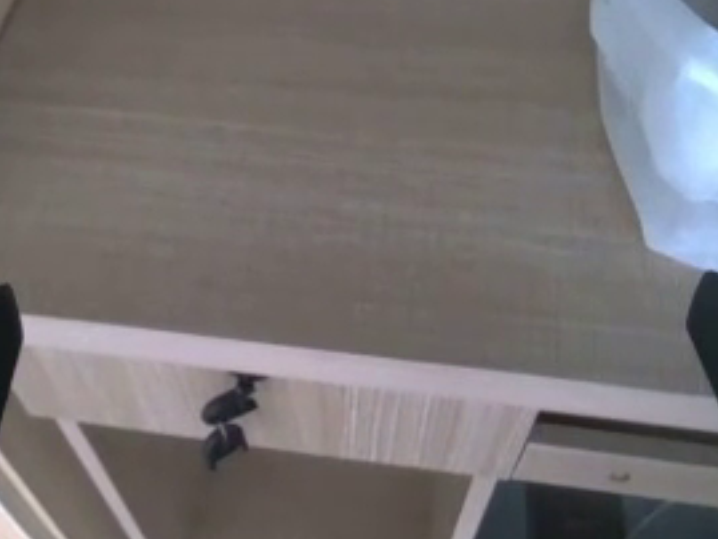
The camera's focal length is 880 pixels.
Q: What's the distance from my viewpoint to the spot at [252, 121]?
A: 0.443m from the camera.
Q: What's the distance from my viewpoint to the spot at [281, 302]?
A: 0.381m from the camera.
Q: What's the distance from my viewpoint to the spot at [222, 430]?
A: 0.409m from the camera.
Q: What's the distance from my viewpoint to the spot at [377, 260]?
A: 0.397m from the camera.
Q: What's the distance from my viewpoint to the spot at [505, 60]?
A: 0.475m from the camera.
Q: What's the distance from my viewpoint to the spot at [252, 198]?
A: 0.414m from the camera.
